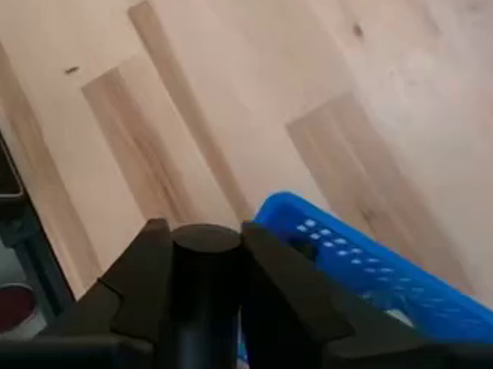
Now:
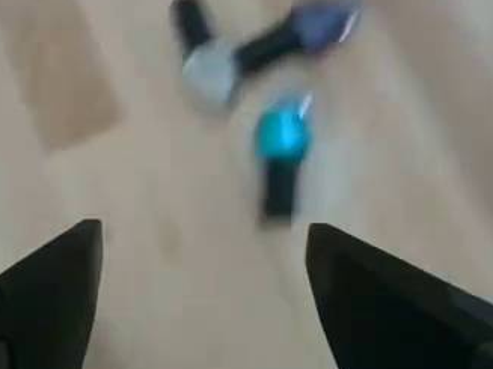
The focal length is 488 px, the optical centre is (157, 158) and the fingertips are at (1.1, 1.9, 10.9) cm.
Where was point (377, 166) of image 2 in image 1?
out of view
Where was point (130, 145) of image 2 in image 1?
out of view
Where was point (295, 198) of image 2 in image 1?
out of view
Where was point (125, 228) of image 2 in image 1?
[376, 18]
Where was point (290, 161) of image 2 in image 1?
out of view
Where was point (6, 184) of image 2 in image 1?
out of view
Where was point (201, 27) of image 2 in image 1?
out of view
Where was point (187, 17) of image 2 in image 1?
out of view
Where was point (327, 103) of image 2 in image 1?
out of view
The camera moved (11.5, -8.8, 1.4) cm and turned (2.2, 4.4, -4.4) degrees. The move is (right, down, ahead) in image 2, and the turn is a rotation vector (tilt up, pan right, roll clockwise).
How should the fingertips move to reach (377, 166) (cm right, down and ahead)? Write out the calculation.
Same point in image 1: out of view, so can't triangulate
Estimated depth ~ 23.0 cm
Right of the camera = (x - centre x) * depth / focal length = (377 - 157) * 23.0 / 488 = 10.4 cm
Down from the camera = (y - centre y) * depth / focal length = (166 - 158) * 23.0 / 488 = 0.4 cm
Offset = (right, down, depth) - fingertips = (10.4, 0.4, 23.0) - (1.1, 1.9, 10.9) = (9.3, -1.5, 12.1) cm
If I closed now, would that point be between the fingertips? no
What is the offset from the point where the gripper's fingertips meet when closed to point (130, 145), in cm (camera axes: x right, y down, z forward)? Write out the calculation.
Same point in image 1: out of view, so can't triangulate
Estimated depth ~ 25.0 cm
Right of the camera = (x - centre x) * depth / focal length = (130 - 157) * 25.0 / 488 = -1.4 cm
Down from the camera = (y - centre y) * depth / focal length = (145 - 158) * 25.0 / 488 = -0.7 cm
Offset = (right, down, depth) - fingertips = (-1.4, -0.7, 25.0) - (1.1, 1.9, 10.9) = (-2.5, -2.6, 14.1) cm
If I closed now, would that point be between the fingertips? no
